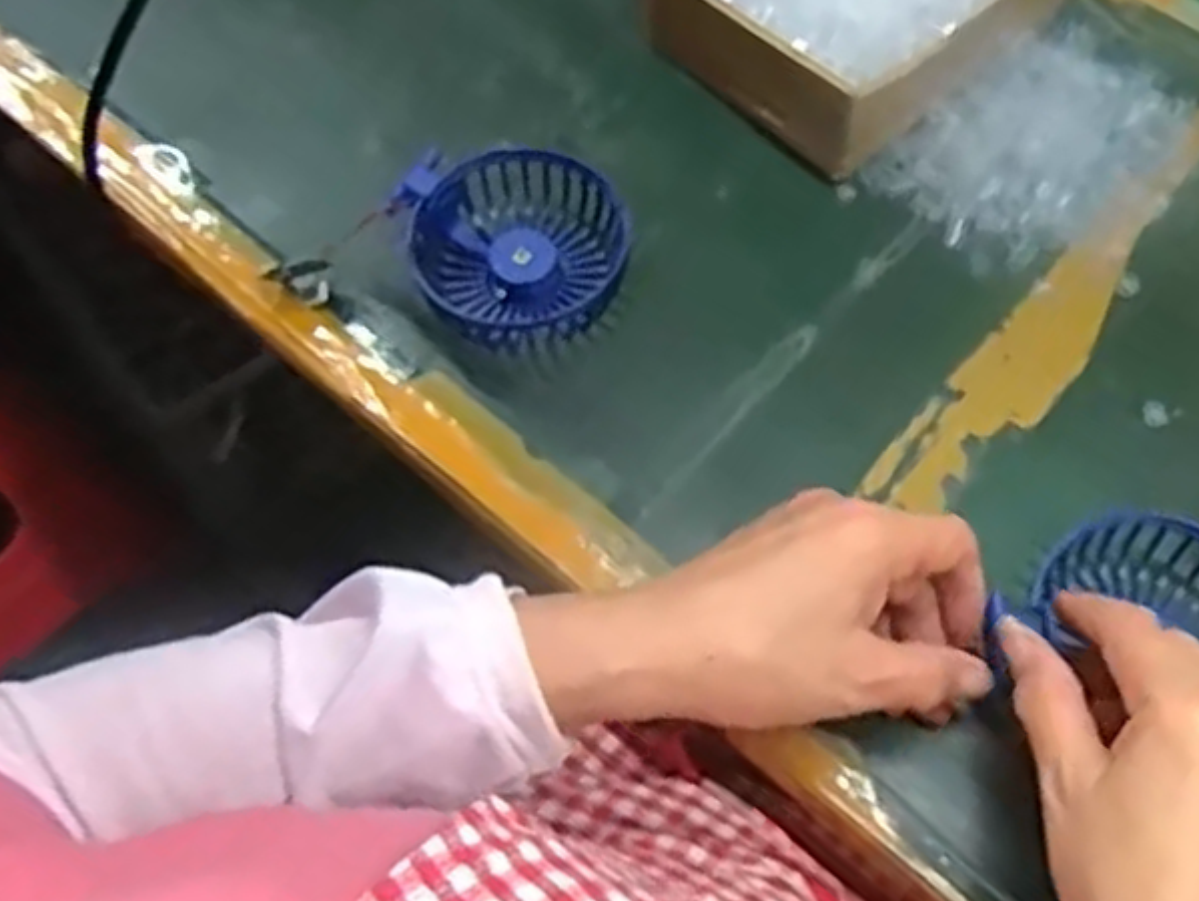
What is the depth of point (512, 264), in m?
0.52
